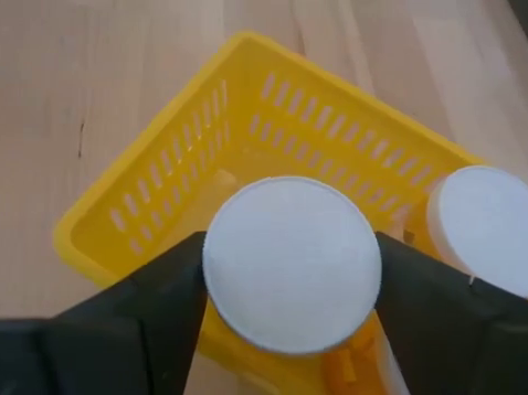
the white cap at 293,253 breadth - 4.4cm
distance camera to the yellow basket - 16.8cm
